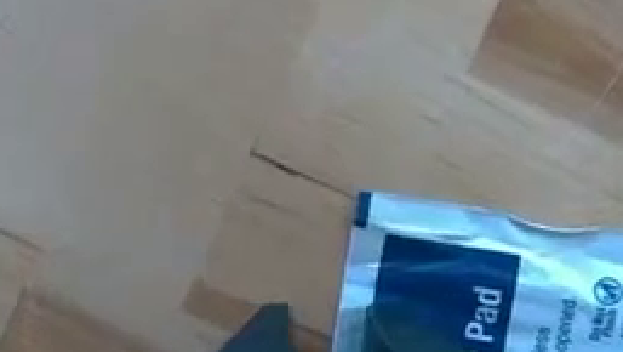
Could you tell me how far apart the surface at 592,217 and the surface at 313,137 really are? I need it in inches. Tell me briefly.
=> Just about 1.3 in.
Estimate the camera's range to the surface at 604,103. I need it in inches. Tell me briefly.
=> Roughly 3.5 in.
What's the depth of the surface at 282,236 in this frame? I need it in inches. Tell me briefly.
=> Looks like 3.4 in.
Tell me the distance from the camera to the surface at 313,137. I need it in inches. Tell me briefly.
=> Approximately 3.3 in.
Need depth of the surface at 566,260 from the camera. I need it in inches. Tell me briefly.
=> Close to 3.5 in.
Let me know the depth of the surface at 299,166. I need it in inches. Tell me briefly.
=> The camera is 3.3 in from the surface at 299,166.
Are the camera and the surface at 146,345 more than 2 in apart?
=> yes
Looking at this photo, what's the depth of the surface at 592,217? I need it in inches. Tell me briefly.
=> 3.5 in from the camera.
